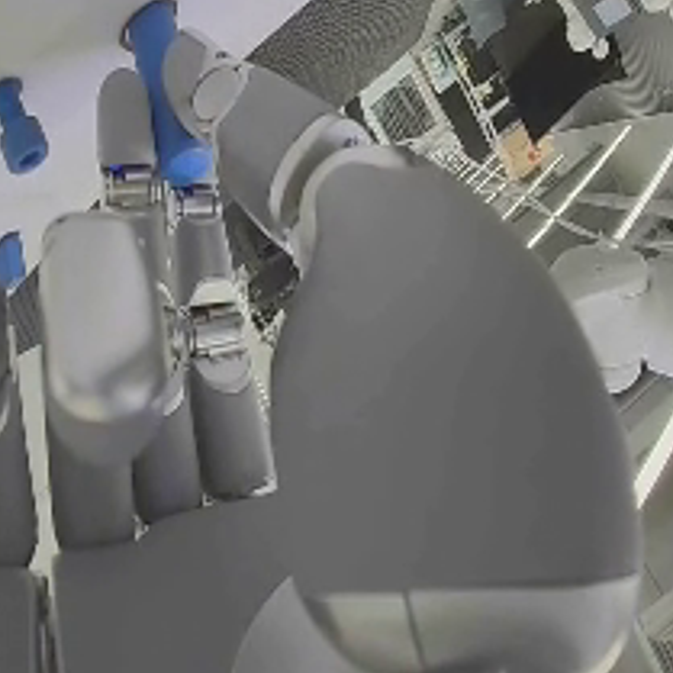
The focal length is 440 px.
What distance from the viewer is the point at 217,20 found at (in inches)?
5.88

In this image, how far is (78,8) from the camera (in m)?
0.087

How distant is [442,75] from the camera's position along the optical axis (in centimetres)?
348.0

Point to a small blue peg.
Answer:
(159, 85)

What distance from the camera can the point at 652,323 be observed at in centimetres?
38.9

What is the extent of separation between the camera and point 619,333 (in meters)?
0.395

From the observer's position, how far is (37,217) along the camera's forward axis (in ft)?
0.569

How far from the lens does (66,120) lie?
0.128 meters
